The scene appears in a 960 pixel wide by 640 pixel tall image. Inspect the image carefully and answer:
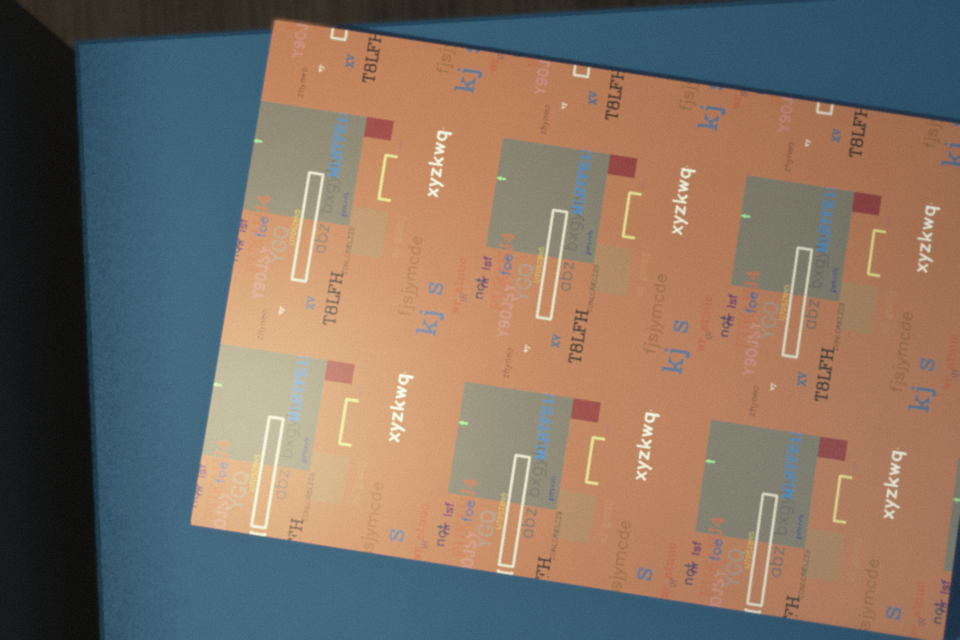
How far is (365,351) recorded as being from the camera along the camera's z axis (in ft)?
1.243

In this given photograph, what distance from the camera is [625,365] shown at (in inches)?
14.91

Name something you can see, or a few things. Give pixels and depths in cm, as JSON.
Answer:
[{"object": "book", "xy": [595, 332], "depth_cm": 37.9}]

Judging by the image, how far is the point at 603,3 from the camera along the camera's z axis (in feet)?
3.769

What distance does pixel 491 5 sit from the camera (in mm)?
1149

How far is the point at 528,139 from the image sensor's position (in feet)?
1.255

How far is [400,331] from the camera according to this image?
379 millimetres

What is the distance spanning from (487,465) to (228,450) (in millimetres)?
75

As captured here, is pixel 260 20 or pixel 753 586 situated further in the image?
pixel 260 20

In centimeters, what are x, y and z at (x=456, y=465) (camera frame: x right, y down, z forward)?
(-0.7, 4.2, 37.7)

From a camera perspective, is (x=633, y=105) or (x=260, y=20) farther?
(x=260, y=20)

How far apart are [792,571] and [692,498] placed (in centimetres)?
3.5

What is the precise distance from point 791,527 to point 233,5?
2.941 ft

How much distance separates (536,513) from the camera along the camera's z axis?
376mm

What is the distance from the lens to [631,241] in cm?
38.1

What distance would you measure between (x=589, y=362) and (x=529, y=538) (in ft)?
0.175

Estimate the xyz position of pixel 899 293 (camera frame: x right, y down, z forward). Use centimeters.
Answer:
(12.2, -0.8, 38.0)
